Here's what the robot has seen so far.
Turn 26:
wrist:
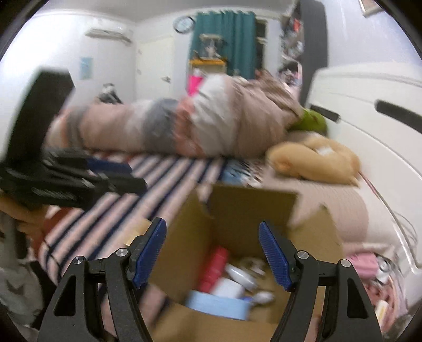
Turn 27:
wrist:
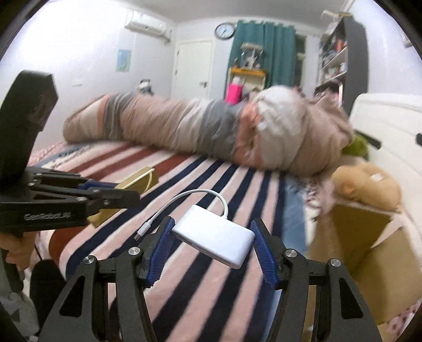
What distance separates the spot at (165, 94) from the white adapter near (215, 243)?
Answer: Just about 3599 mm.
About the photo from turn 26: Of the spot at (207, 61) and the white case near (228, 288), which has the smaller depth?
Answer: The white case near (228, 288) is nearer.
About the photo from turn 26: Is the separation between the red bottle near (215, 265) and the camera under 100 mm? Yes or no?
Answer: No.
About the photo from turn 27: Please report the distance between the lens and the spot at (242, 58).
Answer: Somewhere near 2208 mm.
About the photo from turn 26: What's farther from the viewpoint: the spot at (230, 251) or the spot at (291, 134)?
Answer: The spot at (291, 134) is more distant.
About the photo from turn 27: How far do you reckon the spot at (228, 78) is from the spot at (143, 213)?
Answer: Best guess: 2848 mm.
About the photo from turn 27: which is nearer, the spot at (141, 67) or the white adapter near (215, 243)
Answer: That's the white adapter near (215, 243).
